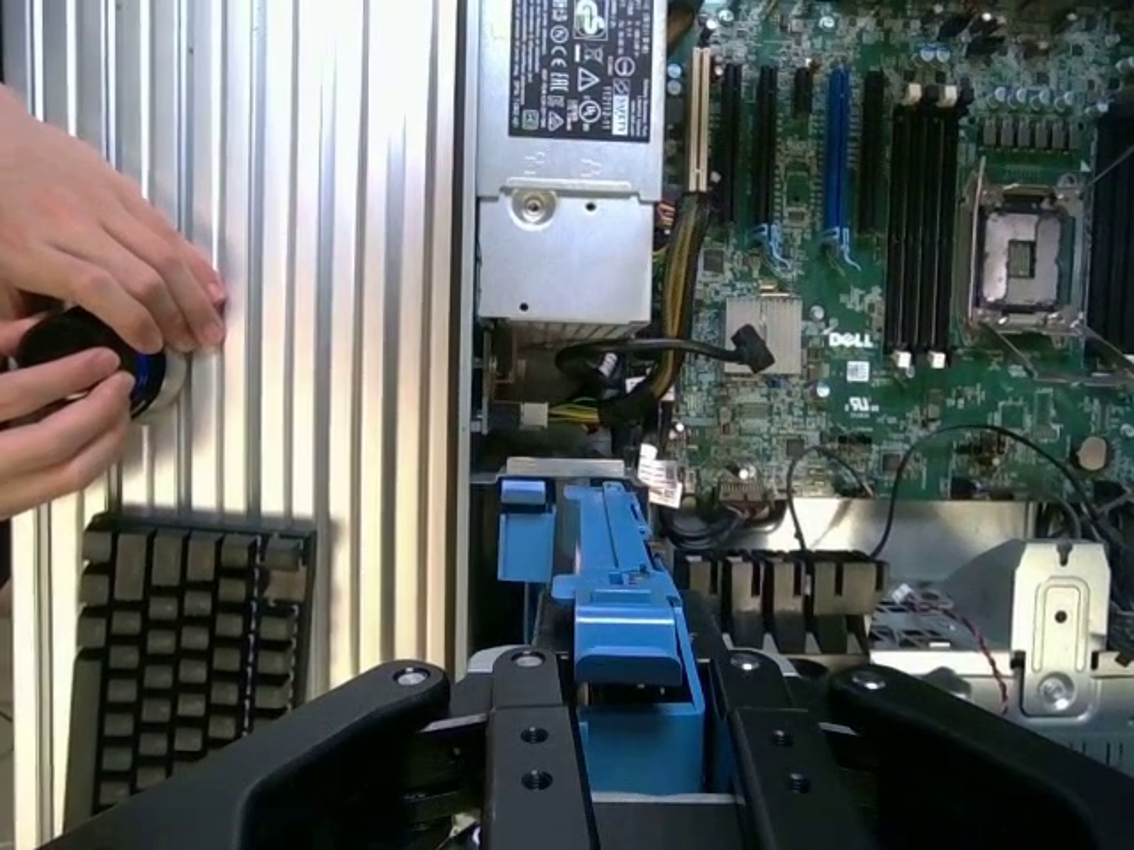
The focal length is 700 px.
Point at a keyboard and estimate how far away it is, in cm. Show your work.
Pixel: (190, 659)
Edge pixels: (76, 670), (302, 685)
Span in pixels = √((302 - 76)² + (685 - 670)²) = 226 px
Actual span ≈ 12.2 cm
Distance from the camera = focal length · actual span / span in pixels = 700 · 12.2 / 226 = 37.8 cm
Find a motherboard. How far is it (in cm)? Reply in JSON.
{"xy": [924, 177], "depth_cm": 40.3}
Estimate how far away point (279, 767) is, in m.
0.082
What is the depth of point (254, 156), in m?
0.408
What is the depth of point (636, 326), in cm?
26.2
